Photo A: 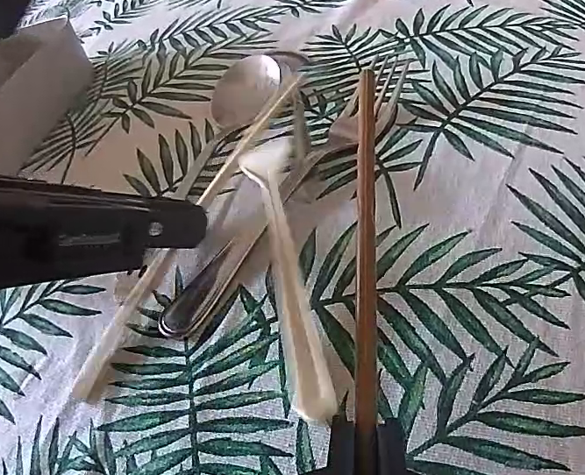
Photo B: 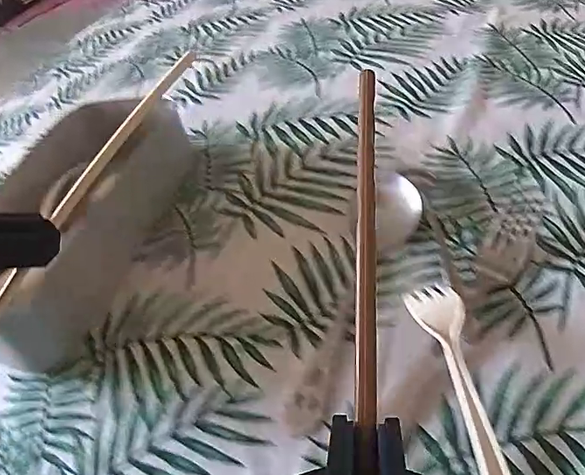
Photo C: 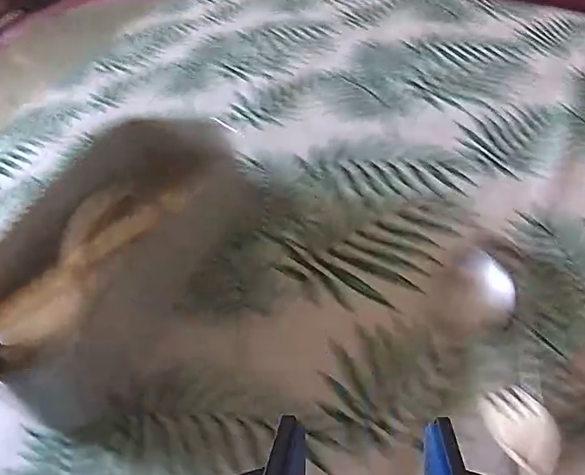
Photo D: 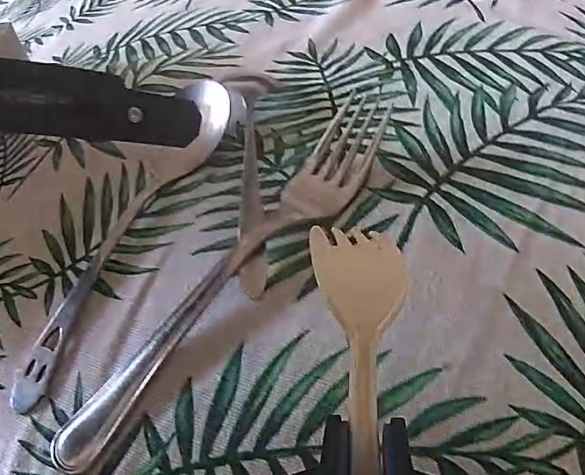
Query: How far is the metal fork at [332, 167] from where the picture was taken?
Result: 22 cm
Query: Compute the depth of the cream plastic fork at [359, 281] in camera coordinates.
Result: 16 cm
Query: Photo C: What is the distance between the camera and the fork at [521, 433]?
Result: 21 cm
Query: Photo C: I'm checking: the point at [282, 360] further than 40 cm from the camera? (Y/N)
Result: N
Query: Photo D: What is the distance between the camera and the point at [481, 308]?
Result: 16 cm
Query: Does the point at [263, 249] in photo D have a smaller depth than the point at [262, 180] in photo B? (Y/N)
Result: Y
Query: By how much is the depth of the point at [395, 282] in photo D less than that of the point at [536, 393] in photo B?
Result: 6 cm
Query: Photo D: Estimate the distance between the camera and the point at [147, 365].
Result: 17 cm
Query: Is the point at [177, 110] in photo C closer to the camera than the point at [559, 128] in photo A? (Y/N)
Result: N
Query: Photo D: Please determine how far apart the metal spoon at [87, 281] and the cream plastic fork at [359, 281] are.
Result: 11 cm
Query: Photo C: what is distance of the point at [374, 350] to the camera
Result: 26 cm
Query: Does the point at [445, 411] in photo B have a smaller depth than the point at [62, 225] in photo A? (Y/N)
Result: N
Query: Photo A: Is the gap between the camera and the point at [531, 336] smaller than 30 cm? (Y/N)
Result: Y
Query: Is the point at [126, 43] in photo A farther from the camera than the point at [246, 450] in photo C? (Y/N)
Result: Y
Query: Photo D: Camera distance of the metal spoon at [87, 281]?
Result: 20 cm
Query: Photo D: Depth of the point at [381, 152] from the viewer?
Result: 22 cm
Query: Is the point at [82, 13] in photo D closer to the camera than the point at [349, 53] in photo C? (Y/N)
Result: Y
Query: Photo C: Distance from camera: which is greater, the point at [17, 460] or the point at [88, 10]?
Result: the point at [88, 10]
